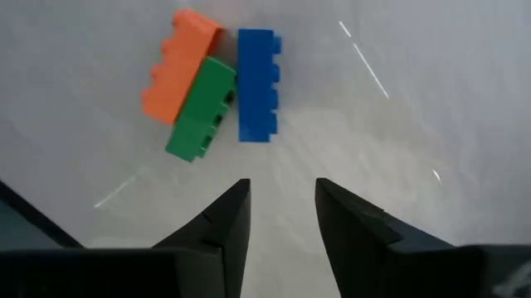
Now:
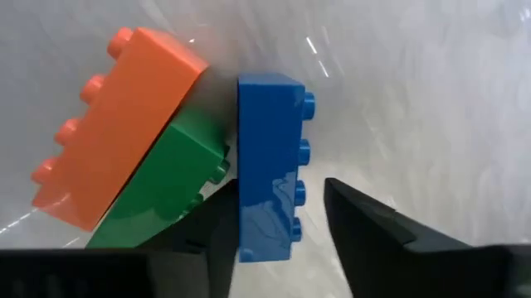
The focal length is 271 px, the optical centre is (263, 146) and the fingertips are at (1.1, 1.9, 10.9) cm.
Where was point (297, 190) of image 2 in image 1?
[272, 97]
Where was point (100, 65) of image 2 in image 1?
[168, 32]
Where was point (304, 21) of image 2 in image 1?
out of view
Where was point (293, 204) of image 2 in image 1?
[270, 106]
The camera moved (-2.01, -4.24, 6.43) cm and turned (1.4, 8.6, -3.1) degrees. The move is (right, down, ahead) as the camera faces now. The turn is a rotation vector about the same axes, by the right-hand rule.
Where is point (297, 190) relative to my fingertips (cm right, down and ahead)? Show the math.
In image 1: (272, 97)
Lens distortion: small
Corrected for the turn = (272, 97) rotated by (-1.4, -8.6, 3.1) degrees = (234, 103)
Shift in y = 103 - 190 = -87 px
Pixels from centre = 103 - 146 = -43 px
Depth = (focal length · move down - pixels from centre · move ahead) / shift = (271 · (-4.24) - (-43) · 6.43) / (-87) = (-1149.04 - (-276.49)) / (-87) = -872.55 / (-87) = 10.0 cm
Right of the camera = (x - centre x) · depth / focal length = (297 - 263) · 10.0 / 271 = 1.3 cm
Down from the camera = (y - centre y) · depth / focal length = (190 - 146) · 10.0 / 271 = 1.6 cm
Offset = (right, down, depth) - fingertips = (1.3, 1.6, 10.0) - (1.1, 1.9, 10.9) = (0.2, -0.3, -0.9) cm
Between the fingers? yes
